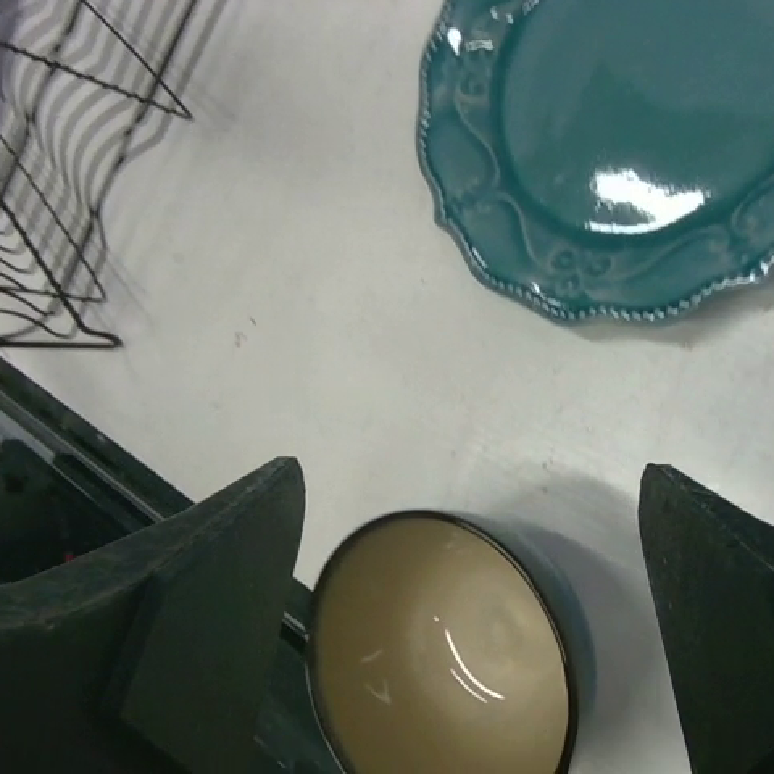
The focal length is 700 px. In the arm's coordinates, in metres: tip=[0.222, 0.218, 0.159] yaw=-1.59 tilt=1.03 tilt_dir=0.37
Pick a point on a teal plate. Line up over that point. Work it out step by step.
Teal plate: at (668, 145)
Where the gripper would land: (680, 447)
Gap right in the picture ≈ 0.000 m
Gap up in the picture ≈ 0.120 m
Picture right, in the arm's axes = (cos(yaw), sin(yaw)) = (cos(-1.59), sin(-1.59)) = (-0.019, -1.000)
Picture up, in the arm's axes = (-sin(yaw), cos(yaw)) = (1.000, -0.019)
Move = gap right × picture right + gap up × picture up = 0.000 × (-0.019, -1.000) + 0.120 × (1.000, -0.019) = (0.120, -0.002) m
Target = tip + move = (0.222, 0.218) + (0.120, -0.002) = (0.342, 0.216) m
Length of the move = √(0.120² + (-0.002)²) = 0.120 m
Lined up to begin with (within 0.02 m)? 0.120 ≥ 0.02, so no
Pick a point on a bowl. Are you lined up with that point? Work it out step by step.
Bowl: at (444, 655)
Where the gripper would land: (680, 447)
Gap right in the picture ≈ -0.105 m
Gap up in the picture ≈ -0.096 m
Picture right, in the arm's axes = (cos(yaw), sin(yaw)) = (cos(-1.59), sin(-1.59)) = (-0.019, -1.000)
Picture up, in the arm's axes = (-sin(yaw), cos(yaw)) = (1.000, -0.019)
Move = gap right × picture right + gap up × picture up = -0.105 × (-0.019, -1.000) + (-0.096) × (1.000, -0.019) = (-0.094, 0.107) m
Target = tip + move = (0.222, 0.218) + (-0.094, 0.107) = (0.128, 0.325) m
Length of the move = √((-0.094)² + 0.107²) = 0.142 m
Lined up (within 0.02 m)? 0.142 ≥ 0.02, so no
